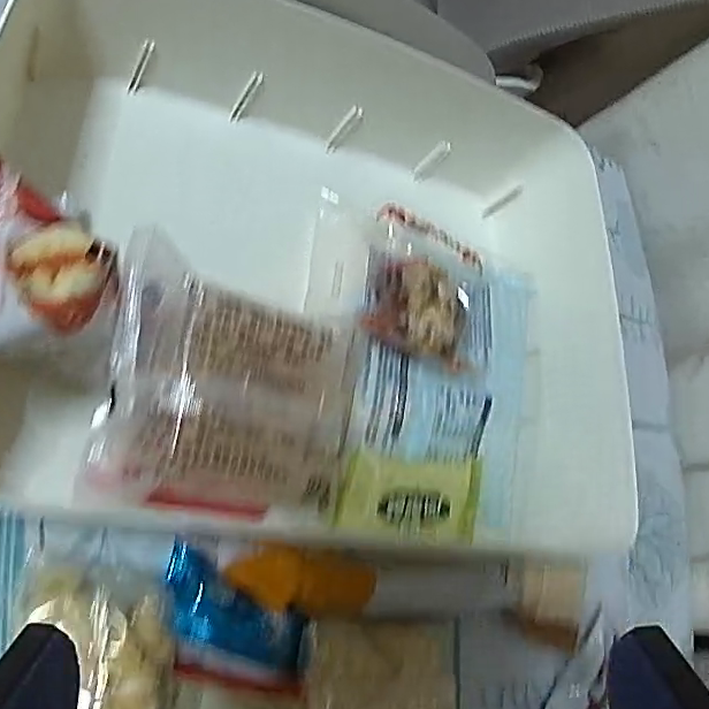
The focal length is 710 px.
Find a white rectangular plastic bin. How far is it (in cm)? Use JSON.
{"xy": [182, 100], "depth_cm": 34.3}
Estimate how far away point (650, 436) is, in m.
0.473
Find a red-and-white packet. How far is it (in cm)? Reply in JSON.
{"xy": [23, 272], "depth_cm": 22.1}
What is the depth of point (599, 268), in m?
0.354
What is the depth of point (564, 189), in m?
0.381
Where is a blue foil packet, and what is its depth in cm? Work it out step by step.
Location: (227, 635)
Edge pixels: (199, 672), (247, 597)
Size in pixels = sqrt((247 - 199)^2 + (672 - 597)^2) = 89 px
Real size: about 3.7 cm
Distance from the camera = focal length * real size / size in pixels = 710 * 3.7 / 89 = 29.5 cm
